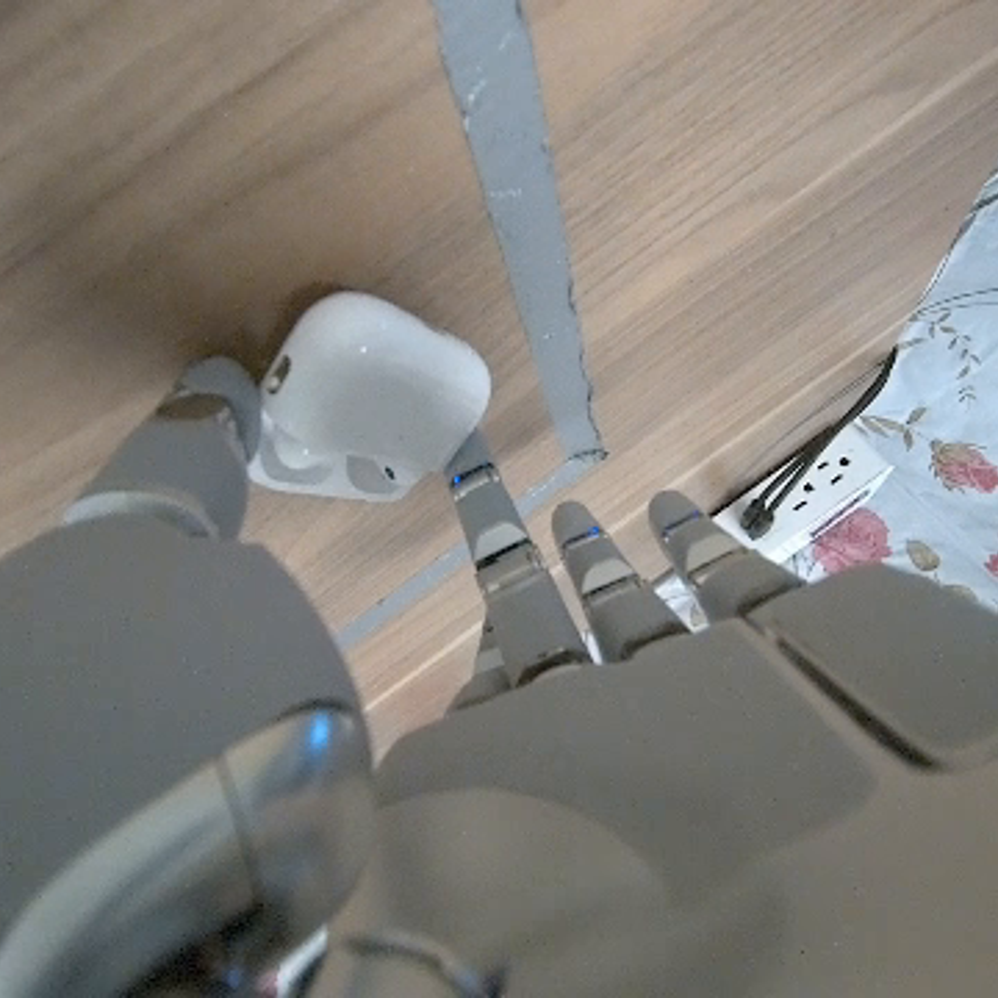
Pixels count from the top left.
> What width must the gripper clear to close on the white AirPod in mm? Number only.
46
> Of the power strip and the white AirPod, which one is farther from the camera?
power strip
